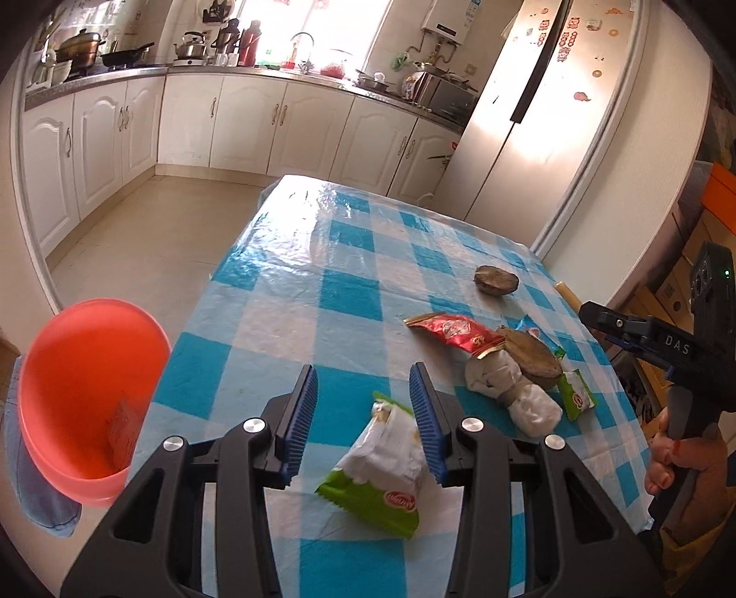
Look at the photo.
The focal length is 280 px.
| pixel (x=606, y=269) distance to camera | 16.2in. |
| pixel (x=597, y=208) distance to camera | 17.1in. |
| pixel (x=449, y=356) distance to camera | 9.4in. |
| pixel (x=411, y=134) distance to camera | 60.5in. |
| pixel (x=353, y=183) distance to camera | 68.7in. |
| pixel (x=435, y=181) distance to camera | 69.4in. |
